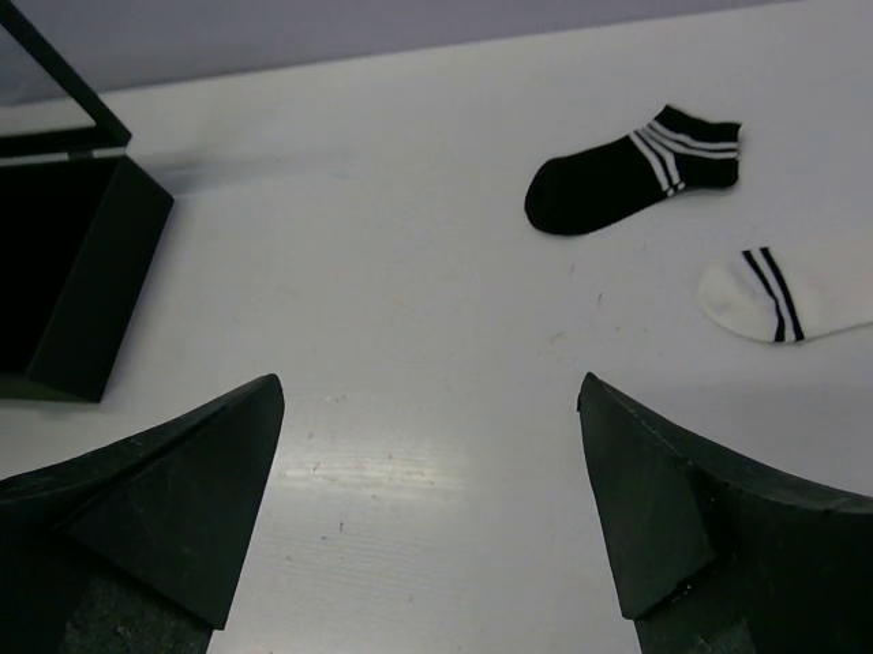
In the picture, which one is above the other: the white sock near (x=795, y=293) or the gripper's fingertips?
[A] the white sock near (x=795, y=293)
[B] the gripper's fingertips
A
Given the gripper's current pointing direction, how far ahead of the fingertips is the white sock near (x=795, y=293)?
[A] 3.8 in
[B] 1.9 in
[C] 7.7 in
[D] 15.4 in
C
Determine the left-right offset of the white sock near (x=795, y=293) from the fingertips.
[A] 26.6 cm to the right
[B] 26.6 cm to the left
A
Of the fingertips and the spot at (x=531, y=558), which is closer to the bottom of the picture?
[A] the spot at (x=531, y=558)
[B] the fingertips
A
